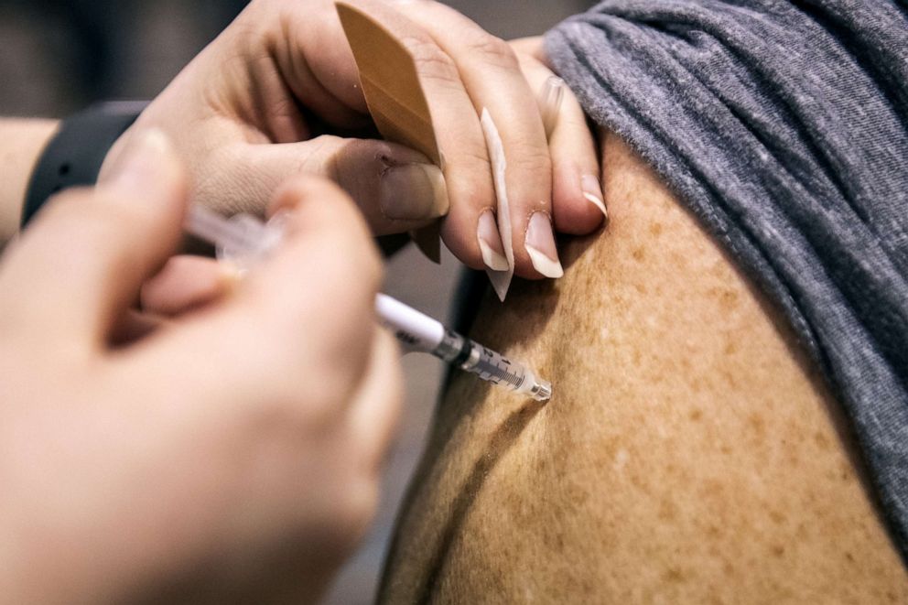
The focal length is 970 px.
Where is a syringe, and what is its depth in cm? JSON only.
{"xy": [387, 308], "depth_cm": 22.3}
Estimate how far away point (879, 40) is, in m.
0.23
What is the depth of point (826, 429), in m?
0.23
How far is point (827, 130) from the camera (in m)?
0.23
